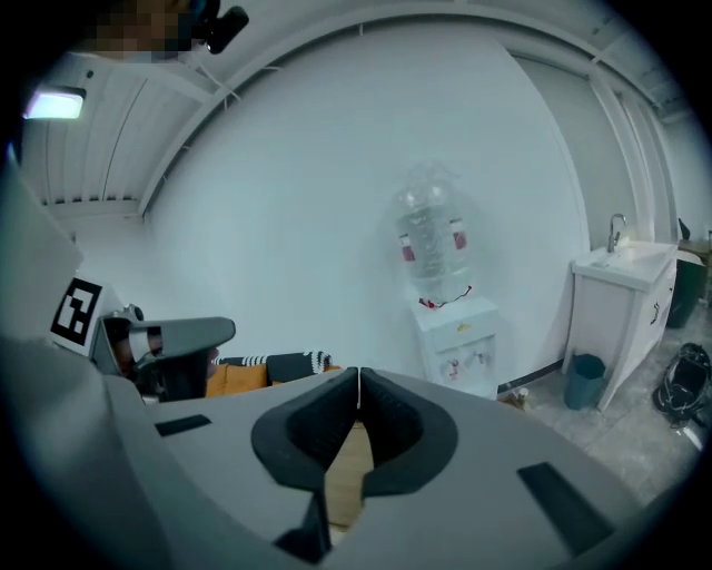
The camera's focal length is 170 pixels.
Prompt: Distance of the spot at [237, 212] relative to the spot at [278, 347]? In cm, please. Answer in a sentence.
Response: It's about 99.7 cm.

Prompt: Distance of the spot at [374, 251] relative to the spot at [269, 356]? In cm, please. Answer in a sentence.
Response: It's about 106.4 cm.

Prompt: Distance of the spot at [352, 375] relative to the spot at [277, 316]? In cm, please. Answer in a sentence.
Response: It's about 110.0 cm.

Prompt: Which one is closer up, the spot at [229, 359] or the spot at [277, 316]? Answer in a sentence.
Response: I'd say the spot at [277, 316].

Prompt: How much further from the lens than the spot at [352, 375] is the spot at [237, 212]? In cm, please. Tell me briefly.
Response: Just about 84.6 cm.

